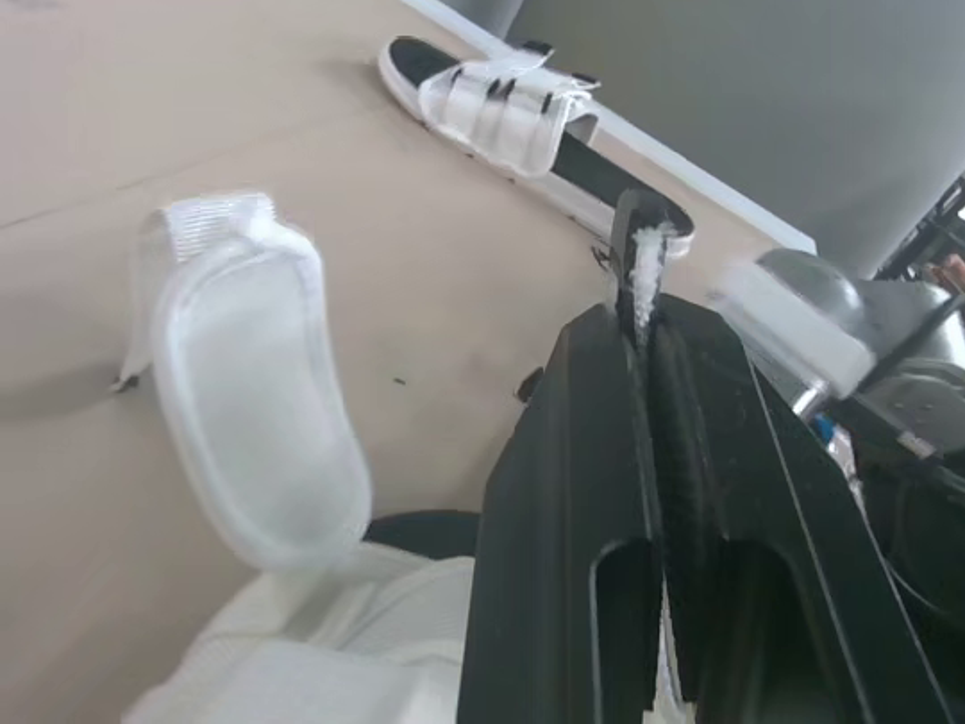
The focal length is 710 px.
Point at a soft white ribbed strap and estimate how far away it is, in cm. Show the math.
Location: (506, 108)
Edge pixels: (449, 70), (561, 133)
Size in the image = √((561 − 449)² + (133 − 70)²) = 129 px
Physical size ≈ 9.1 cm
Depth = focal length × physical size ÷ size in the image = 710 × 9.1 ÷ 129 = 50.1 cm
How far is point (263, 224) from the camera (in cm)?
15.6
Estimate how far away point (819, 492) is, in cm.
6.2
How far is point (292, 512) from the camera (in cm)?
15.5
